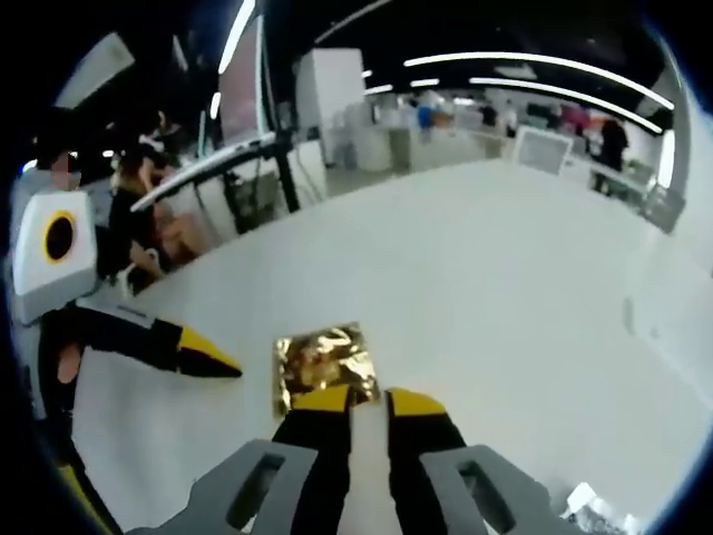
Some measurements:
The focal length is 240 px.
Between the gold sachet at (323, 359) and the surface at (527, 283), how far is it? Round it.
7 inches
I'd like to know which is nearer the camera: the surface at (217, 385) or the surface at (543, 144).
the surface at (217, 385)
Between the surface at (543, 144) and the surface at (216, 154), how far is it? Round it.
61 inches
How far is the surface at (508, 250) to the surface at (208, 171)? Round it.
17 inches
please estimate depth for the gold sachet at (323, 359)
Round it.
6 inches
Tell me if the surface at (527, 283) is farther away than the surface at (208, 171).
no
distance camera the surface at (508, 250)
Round it.
9 inches
The surface at (216, 154) is how far from the camera? Round it.
11 inches
